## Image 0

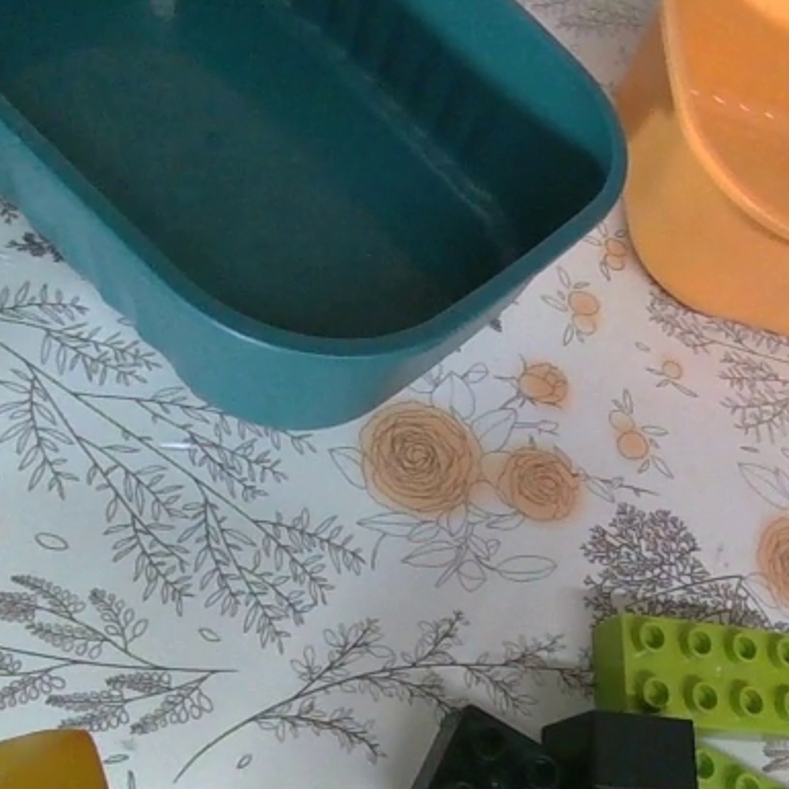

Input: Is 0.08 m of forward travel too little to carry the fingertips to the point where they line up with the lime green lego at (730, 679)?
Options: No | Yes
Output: Yes
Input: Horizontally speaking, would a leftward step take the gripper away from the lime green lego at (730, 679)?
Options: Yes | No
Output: Yes
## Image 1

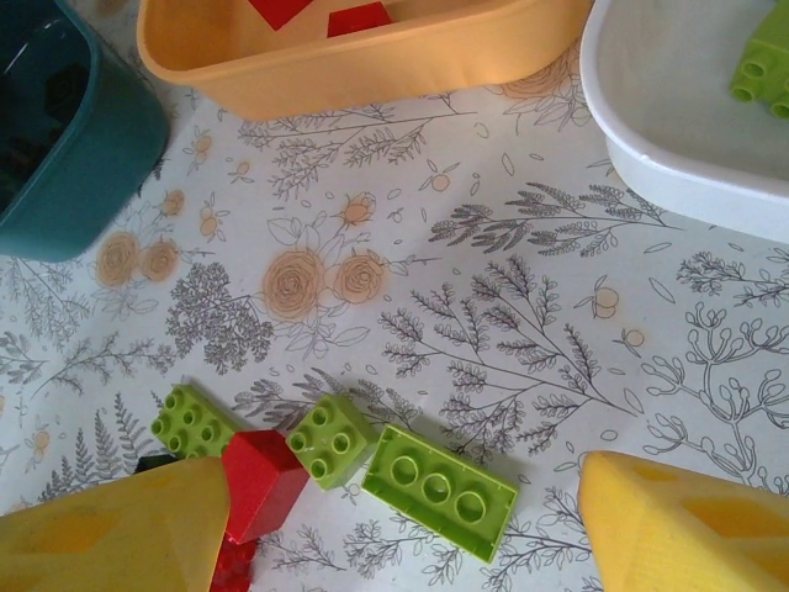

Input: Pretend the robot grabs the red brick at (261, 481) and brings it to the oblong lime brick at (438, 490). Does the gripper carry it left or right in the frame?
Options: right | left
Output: right
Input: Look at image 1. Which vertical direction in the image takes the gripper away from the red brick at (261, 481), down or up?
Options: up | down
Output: up
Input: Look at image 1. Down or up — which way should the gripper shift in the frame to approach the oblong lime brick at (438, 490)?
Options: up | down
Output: down
